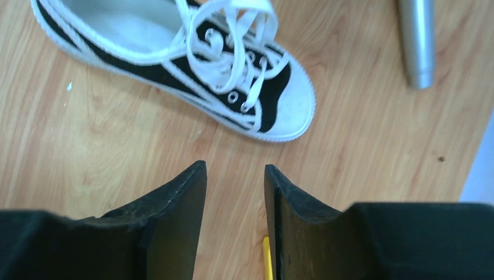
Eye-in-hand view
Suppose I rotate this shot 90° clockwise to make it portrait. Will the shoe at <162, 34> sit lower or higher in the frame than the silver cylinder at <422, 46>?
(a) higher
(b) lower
a
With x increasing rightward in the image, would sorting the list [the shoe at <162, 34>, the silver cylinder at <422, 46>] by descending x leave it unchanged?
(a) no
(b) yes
a
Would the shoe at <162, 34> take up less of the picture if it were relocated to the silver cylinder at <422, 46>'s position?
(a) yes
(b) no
a
